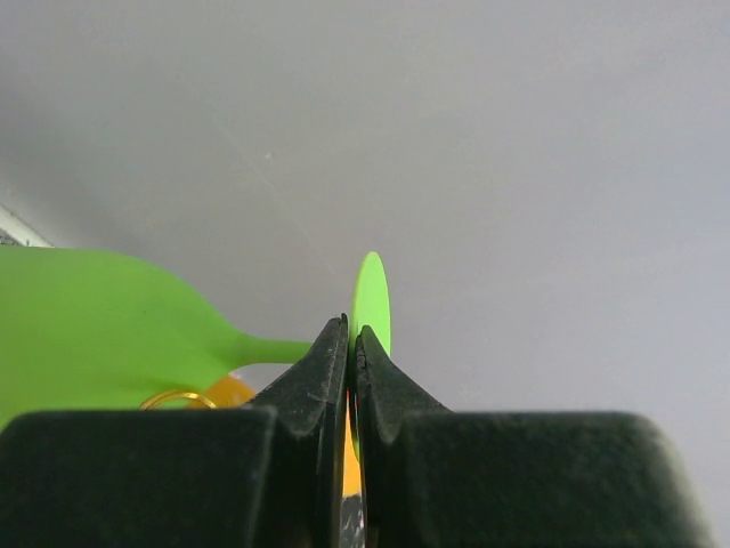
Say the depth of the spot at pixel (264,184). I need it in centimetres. 35.5 cm
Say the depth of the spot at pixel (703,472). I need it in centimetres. 65.1 cm
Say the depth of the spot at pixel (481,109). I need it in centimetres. 28.7 cm
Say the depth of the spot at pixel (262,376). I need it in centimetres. 59.1 cm
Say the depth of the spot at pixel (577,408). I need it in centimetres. 56.4 cm
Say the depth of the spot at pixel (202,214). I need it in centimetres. 38.7 cm
